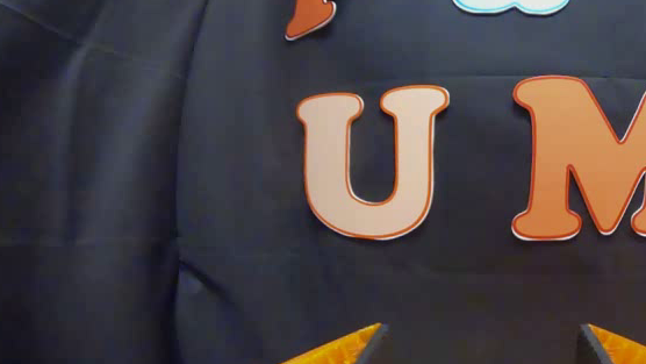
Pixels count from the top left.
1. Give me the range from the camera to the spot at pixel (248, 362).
around 0.768 metres
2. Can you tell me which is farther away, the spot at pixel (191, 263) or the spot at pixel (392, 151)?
the spot at pixel (191, 263)
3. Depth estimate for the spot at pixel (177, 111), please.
around 0.855 metres
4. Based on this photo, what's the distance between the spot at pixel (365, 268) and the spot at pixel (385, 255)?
around 0.050 metres
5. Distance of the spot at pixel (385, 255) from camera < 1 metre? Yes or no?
yes
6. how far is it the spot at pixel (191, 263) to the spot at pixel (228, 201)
around 0.203 metres
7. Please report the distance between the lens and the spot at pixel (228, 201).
around 0.808 metres
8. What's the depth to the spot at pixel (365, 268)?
around 0.683 metres
